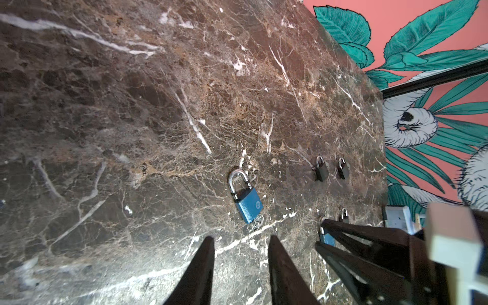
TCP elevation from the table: 132 millimetres
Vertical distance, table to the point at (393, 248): 151 millimetres
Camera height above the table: 214 millimetres
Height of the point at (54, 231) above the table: 0 millimetres
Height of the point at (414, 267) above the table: 169 millimetres
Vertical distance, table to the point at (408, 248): 163 millimetres
